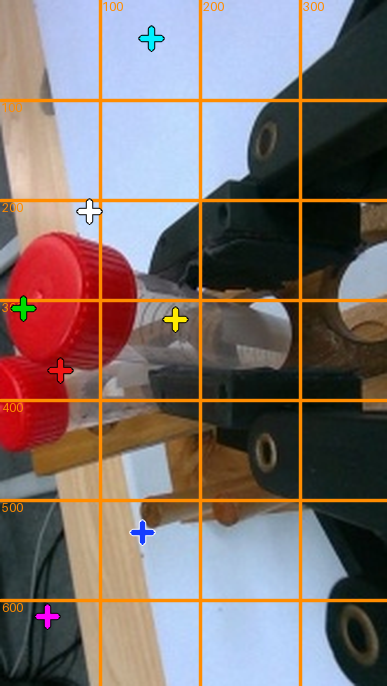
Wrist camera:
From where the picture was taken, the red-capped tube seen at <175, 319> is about 7.9 centimeters away.
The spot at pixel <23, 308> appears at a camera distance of 7.0 centimeters.
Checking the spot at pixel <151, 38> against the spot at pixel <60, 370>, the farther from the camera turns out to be the spot at pixel <151, 38>.
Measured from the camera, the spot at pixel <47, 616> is 133.6 centimeters away.
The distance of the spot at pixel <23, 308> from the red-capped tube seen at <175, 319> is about 2.4 centimeters.
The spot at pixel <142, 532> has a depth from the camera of 25.4 centimeters.
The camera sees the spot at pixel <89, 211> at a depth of 30.7 centimeters.
